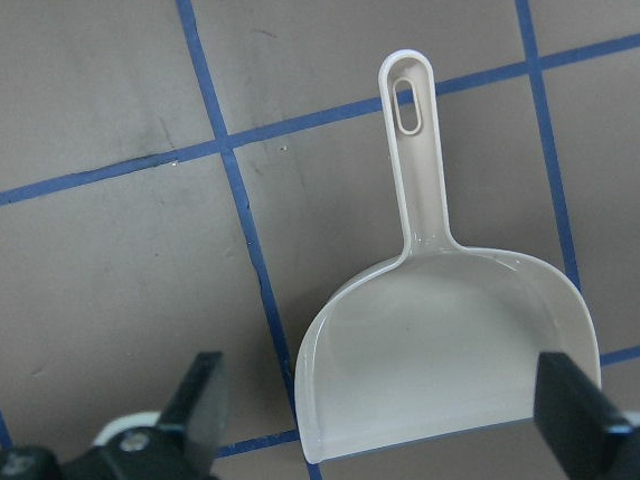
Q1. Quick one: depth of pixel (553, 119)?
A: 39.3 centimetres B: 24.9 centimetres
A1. A

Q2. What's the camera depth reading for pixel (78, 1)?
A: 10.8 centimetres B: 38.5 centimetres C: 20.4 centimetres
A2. B

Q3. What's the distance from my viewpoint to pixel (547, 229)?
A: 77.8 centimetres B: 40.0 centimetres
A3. B

